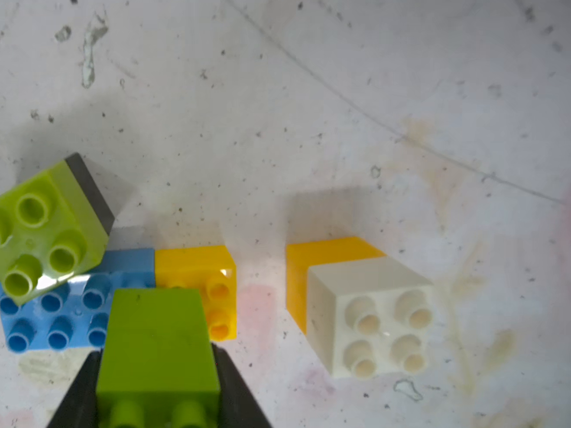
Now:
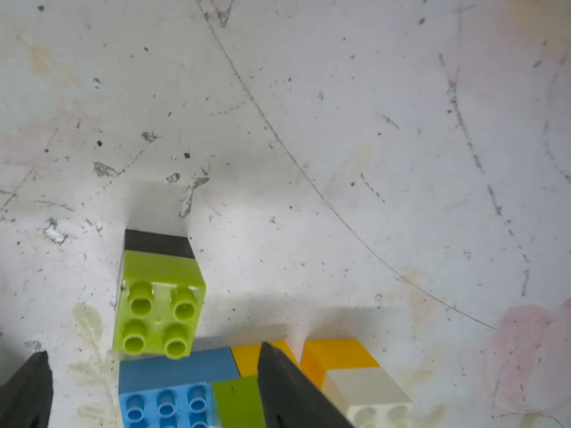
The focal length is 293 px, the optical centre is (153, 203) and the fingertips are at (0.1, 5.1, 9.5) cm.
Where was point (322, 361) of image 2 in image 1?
[305, 262]
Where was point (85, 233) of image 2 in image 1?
out of view
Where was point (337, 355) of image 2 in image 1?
[325, 252]
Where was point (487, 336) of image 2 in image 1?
[555, 216]
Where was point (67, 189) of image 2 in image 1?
out of view
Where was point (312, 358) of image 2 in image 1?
[294, 264]
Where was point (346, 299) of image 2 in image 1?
[330, 179]
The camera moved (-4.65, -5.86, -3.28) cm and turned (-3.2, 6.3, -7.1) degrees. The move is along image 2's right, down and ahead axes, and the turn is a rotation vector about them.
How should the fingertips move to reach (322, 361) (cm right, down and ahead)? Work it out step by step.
Match in image 1: (305, 262)
Lens distortion: small
With the camera's turn undone = (305, 262) rotated by (3.2, -6.3, 7.1) degrees = (258, 258)
Disparity in y = 258 − 361 = -103 px
Pixels from centre = 258 − 203 = 55 px
Depth = (focal length × move down − pixels from centre × move ahead) / disparity = (293 × (-5.86) − 55 × (-3.28)) / (-103) = (-1716.98 − (-180.4)) / (-103) = -1536.58 / (-103) = 14.9 cm
Right of the camera ≈ 8.6 cm
Down from the camera ≈ 7.5 cm
Offset = (right, down, depth) − fingertips = (8.6, 7.5, 14.9) − (0.1, 5.1, 9.5) = (8.5, 2.4, 5.4) cm
Between the fingers? no
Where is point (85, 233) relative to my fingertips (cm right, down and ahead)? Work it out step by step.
Match in image 1: out of view, so can't triangulate
Estimated depth ≈ 14.0 cm
Right of the camera = (x − centre x) × depth / focal length = (85 − 153) × 14.0 / 293 = -3.2 cm
Down from the camera = (y − centre y) × depth / focal length = (233 − 203) × 14.0 / 293 = 1.4 cm
Offset = (right, down, depth) − fingertips = (-3.2, 1.4, 14.0) − (0.1, 5.1, 9.5) = (-3.3, -3.7, 4.5) cm
Between the fingers? no
